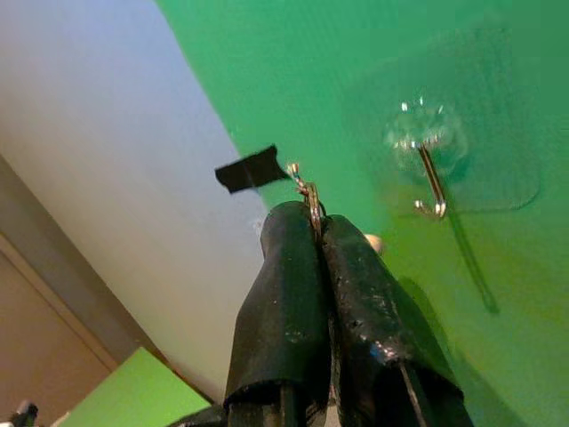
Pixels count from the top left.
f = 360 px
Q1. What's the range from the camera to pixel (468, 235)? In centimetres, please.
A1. 14.4

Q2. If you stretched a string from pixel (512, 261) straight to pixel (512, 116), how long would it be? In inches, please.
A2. 2.3

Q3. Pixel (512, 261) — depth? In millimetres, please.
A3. 137

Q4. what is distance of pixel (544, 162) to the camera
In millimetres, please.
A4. 113

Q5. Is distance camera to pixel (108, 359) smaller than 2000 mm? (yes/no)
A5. yes

